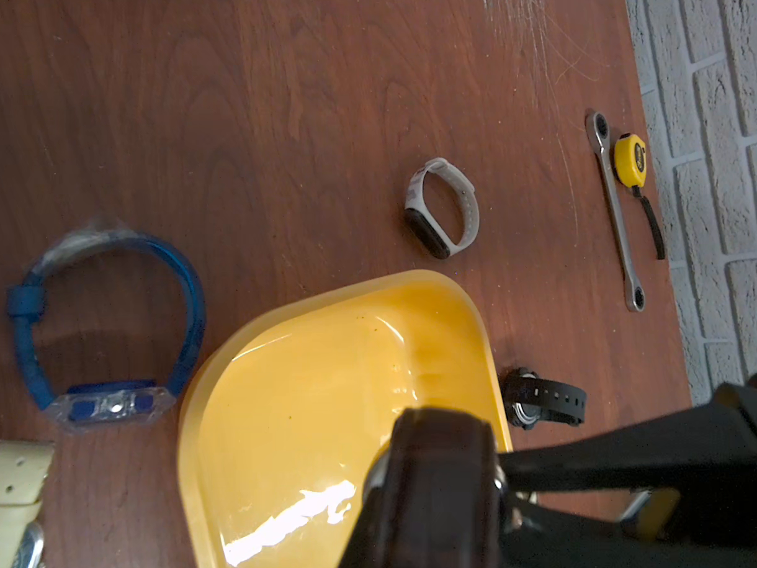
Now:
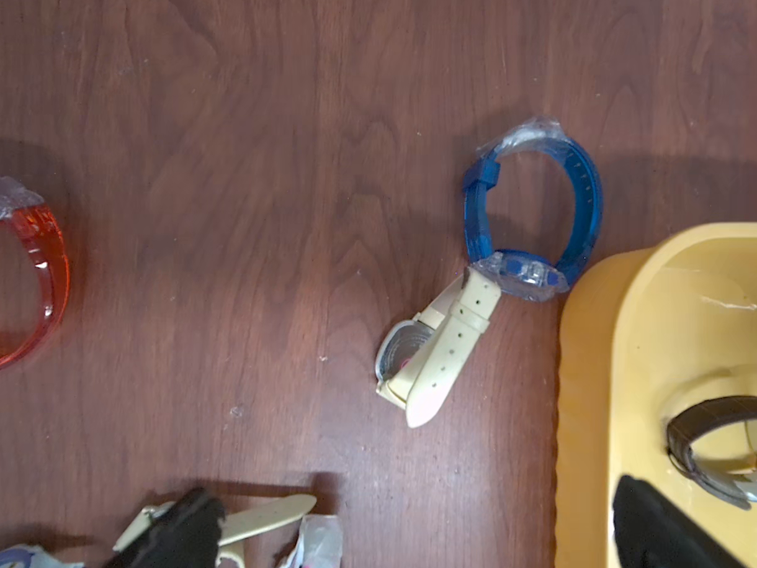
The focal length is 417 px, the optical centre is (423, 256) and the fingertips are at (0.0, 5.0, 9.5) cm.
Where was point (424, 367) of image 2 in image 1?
out of view
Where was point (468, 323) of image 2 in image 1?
out of view
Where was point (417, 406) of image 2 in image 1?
out of view
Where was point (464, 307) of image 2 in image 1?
out of view
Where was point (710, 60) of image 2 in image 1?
[305, 125]
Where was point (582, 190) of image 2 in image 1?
[184, 280]
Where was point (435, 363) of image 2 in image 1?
out of view
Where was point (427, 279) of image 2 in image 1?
out of view
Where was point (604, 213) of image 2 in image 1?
[209, 301]
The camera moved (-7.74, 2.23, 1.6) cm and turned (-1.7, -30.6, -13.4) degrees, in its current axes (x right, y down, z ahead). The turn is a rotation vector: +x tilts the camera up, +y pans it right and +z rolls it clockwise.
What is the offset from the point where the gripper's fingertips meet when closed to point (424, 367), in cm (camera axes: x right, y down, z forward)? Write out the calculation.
Match in image 1: out of view, so can't triangulate
Depth by eye ≈ 16.9 cm
Right of the camera ≈ 0.0 cm
Down from the camera ≈ 4.2 cm
From the fingertips = (right, down, depth) − fingertips = (0.0, 4.2, 16.9) − (0.0, 5.0, 9.5) = (0.0, -0.8, 7.4) cm
If I closed now, would that point be between the fingertips? no
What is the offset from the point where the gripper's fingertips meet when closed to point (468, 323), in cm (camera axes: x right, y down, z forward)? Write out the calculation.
Match in image 1: out of view, so can't triangulate
Depth by eye ≈ 16.4 cm
Right of the camera ≈ 1.7 cm
Down from the camera ≈ 2.4 cm
From the fingertips = (right, down, depth) − fingertips = (1.7, 2.4, 16.4) − (0.0, 5.0, 9.5) = (1.7, -2.6, 6.9) cm
If I closed now, would that point be between the fingertips? no
